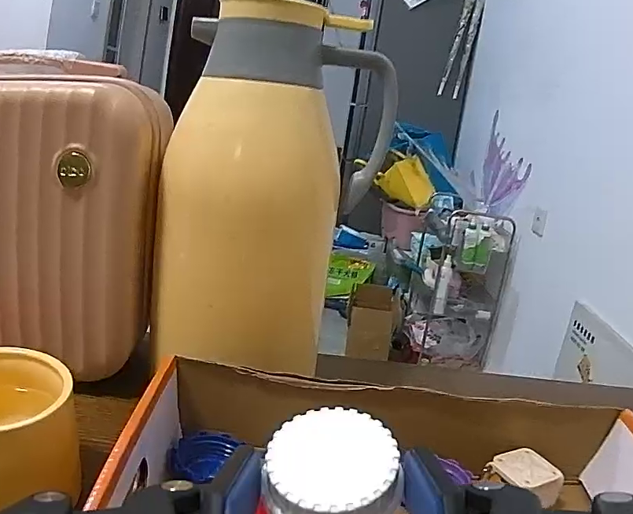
is the white ribbed bottle cap near (x=334, y=476) further away than 0.057 meters from cam -> Yes.
is the blue cap near (x=200, y=453) further away than 0.1 meters from cam -> Yes.
is the tall yellow jug near (x=252, y=209) further away than 0.2 meters from cam -> Yes.
is point (x=599, y=49) further away than 0.9 meters from cam -> Yes.
is point (x=195, y=67) further away than 2 meters from cam -> Yes.
is point (x=357, y=116) further away than 4 meters from cam -> No.
What's the z-distance of point (x=399, y=214) from the camera (metres)? A rough figure will do. -> 2.67
